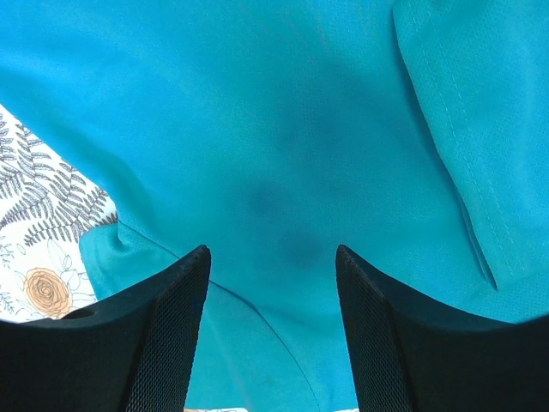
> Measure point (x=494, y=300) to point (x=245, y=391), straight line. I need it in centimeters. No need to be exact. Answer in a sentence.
Measured point to point, point (x=494, y=300) and point (x=245, y=391) are 16 cm apart.
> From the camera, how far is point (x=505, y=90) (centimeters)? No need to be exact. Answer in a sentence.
Looking through the camera, point (x=505, y=90) is about 14 cm away.
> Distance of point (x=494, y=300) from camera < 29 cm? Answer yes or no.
Yes
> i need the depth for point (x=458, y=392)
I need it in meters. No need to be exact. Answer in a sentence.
In this image, the depth of point (x=458, y=392) is roughly 0.05 m.
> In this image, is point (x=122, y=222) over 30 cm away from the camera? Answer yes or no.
No
